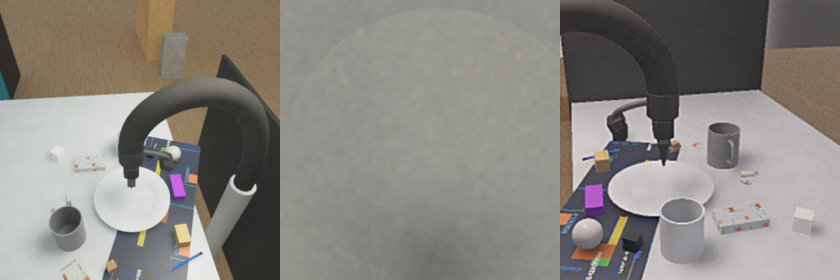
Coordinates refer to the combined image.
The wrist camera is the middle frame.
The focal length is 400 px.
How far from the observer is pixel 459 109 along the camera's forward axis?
17.8cm

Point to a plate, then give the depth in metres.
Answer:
[439, 125], 0.181 metres

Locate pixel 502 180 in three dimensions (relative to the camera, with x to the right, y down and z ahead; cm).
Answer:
(4.0, 2.0, 19.2)

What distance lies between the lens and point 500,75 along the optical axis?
0.561 feet

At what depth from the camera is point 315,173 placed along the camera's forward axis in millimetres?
194

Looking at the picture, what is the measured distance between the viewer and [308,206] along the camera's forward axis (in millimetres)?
202

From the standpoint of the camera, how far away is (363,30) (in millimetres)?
165

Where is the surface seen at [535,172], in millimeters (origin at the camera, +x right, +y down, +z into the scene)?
(56, 16, 190)

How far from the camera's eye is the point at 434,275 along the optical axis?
0.715 ft

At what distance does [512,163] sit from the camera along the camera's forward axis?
0.188 metres

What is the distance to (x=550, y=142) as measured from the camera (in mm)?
183
